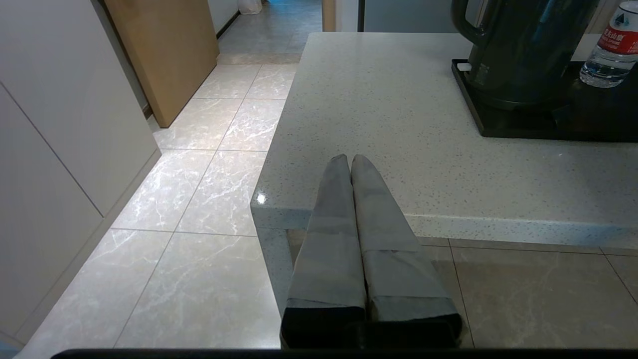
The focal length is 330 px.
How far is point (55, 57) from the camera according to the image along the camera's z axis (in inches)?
42.09

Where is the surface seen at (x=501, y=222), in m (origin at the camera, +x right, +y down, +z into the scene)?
(0.203, 0.043, 0.363)

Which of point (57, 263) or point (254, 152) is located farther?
point (254, 152)

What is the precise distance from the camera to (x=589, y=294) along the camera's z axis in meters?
1.065

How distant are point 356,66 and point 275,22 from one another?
3.015 metres

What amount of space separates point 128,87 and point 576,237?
1.664m

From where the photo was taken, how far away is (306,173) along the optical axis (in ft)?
1.380

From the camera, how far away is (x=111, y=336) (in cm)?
100.5

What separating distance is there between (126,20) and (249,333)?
1554 mm

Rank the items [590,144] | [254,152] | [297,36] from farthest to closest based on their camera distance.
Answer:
[297,36] → [254,152] → [590,144]

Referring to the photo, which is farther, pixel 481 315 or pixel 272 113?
pixel 272 113

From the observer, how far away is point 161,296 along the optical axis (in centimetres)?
110.3

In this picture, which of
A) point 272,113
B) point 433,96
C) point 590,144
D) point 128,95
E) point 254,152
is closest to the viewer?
point 590,144

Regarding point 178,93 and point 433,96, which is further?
point 178,93

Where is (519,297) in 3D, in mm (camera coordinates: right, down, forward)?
(654, 374, 1063)

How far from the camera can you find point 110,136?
133.5cm

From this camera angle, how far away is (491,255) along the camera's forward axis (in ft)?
3.871

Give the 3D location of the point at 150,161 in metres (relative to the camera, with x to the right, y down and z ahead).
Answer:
(-0.860, -0.116, 1.620)

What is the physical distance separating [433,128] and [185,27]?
2163 mm

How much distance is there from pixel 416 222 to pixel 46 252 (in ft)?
4.064

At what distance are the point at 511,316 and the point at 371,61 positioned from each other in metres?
0.911

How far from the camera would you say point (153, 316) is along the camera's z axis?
1.053 m

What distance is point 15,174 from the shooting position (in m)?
0.951
